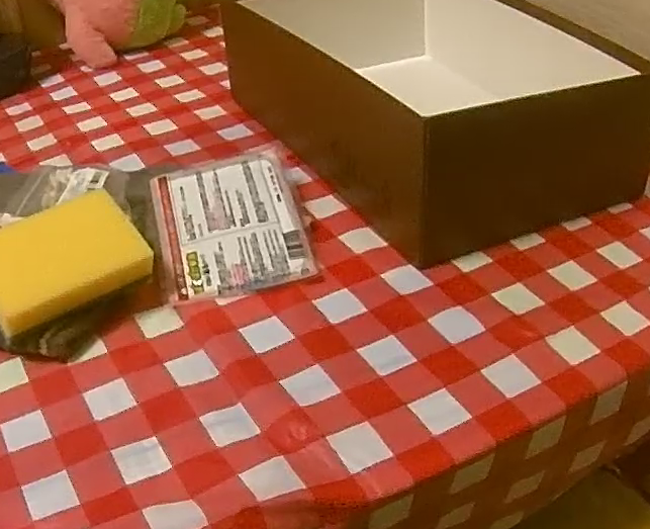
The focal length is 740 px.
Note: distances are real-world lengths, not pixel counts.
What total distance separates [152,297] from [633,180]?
1.312 feet

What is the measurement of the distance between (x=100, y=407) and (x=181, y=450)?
0.206 ft

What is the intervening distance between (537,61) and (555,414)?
1.294ft

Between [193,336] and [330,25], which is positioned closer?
[193,336]

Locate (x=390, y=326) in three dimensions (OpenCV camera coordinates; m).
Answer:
(0.042, 0.038, 0.481)

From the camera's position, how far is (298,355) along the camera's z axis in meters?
0.459

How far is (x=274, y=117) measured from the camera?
677 millimetres

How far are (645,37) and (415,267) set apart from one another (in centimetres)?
33.9

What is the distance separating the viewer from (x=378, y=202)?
55.2 cm

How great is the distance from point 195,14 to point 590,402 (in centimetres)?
78.2

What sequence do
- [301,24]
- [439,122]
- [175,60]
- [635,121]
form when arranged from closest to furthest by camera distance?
[439,122] < [635,121] < [301,24] < [175,60]

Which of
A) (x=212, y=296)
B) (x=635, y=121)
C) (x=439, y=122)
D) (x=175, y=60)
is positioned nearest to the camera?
(x=439, y=122)

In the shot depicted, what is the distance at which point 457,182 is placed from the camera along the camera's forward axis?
499mm

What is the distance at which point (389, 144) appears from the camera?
0.505 meters

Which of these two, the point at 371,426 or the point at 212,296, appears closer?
the point at 371,426

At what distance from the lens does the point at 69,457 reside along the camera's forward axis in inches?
15.42

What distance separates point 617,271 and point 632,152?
112 mm

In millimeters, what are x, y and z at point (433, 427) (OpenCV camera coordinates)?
(62, 89, 412)

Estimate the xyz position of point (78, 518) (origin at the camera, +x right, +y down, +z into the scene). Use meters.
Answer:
(-0.126, 0.130, 0.357)

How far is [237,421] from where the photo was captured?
16.39 inches

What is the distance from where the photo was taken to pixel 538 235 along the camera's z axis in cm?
56.6

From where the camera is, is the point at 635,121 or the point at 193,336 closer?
the point at 193,336

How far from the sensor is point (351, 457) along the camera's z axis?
392 mm
